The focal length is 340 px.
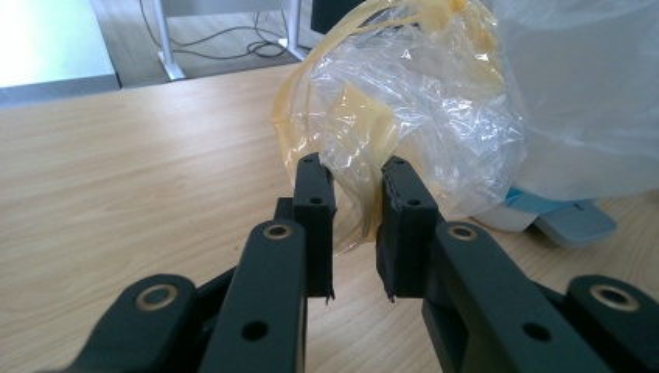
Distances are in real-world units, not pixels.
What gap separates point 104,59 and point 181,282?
5.777 feet

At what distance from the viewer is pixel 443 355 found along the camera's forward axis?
7.1 cm

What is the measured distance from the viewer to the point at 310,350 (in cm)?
22.2

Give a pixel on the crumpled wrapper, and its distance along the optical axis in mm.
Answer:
(403,100), 131 mm

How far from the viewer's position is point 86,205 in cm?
28.3

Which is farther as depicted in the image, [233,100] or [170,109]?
[233,100]

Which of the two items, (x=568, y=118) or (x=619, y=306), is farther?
(x=568, y=118)

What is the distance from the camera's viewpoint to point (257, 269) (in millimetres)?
63

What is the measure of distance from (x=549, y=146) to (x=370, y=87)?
6.50 inches

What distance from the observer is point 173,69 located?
5.462 ft

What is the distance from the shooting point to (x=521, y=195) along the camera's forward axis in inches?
11.02

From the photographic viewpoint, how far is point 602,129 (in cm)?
21.0

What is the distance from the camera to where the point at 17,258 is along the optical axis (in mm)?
241

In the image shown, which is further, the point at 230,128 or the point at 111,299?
the point at 230,128

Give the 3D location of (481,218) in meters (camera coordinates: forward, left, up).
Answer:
(0.319, -0.144, -0.030)

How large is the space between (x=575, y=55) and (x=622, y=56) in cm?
2.2

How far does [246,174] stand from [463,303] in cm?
29.9

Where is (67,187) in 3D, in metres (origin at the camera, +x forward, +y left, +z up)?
(0.295, 0.231, 0.000)
